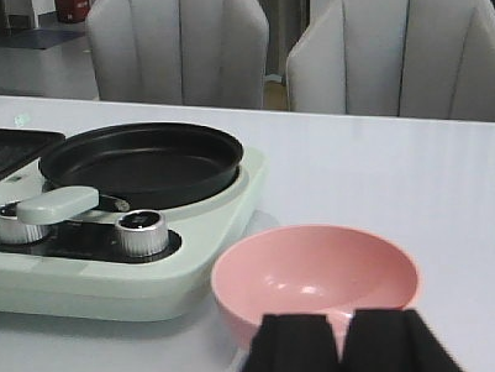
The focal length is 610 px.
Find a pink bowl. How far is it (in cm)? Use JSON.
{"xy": [293, 270], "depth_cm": 43.6}
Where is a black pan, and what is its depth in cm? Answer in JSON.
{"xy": [147, 164], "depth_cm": 55.4}
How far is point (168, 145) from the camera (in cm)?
58.6
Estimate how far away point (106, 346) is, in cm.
40.7
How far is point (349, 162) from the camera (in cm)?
73.3
